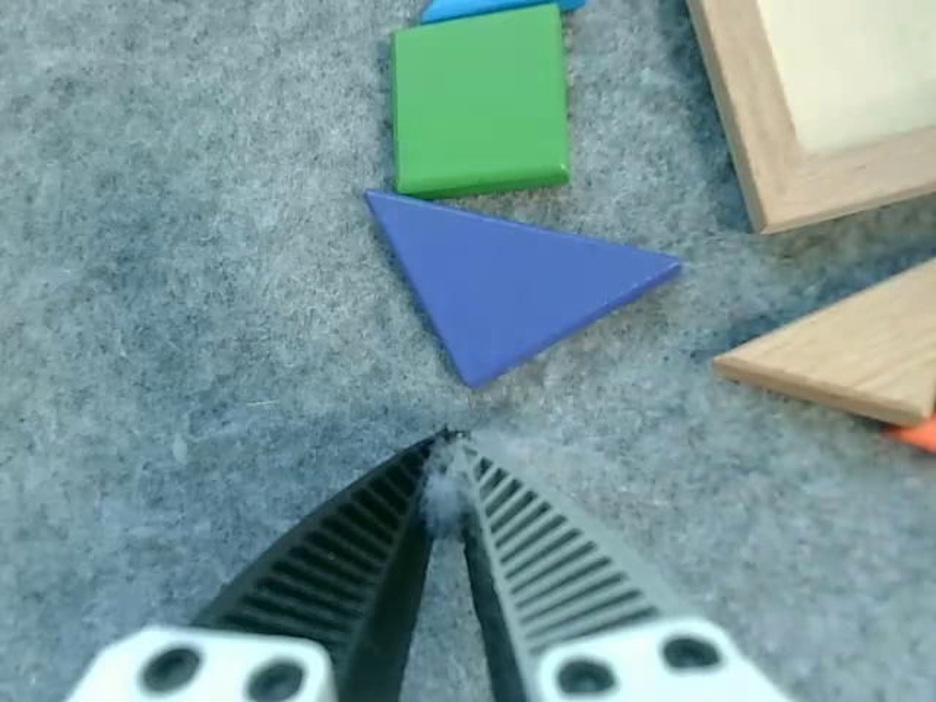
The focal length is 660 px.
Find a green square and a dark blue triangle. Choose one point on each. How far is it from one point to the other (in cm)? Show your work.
Green square: at (480, 100), depth ≈ 13.1 cm
Dark blue triangle: at (514, 293), depth ≈ 12.7 cm
Gap in the image plane ≈ 3.9 cm
Depth gap = 13.1 − 12.7 = 0.4 cm
Distance = √(gap in the image plane² + depth gap²) = √(3.9² + 0.4²) = 3.9 cm
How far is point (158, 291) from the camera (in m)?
0.15
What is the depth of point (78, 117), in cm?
15.9
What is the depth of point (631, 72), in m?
0.13
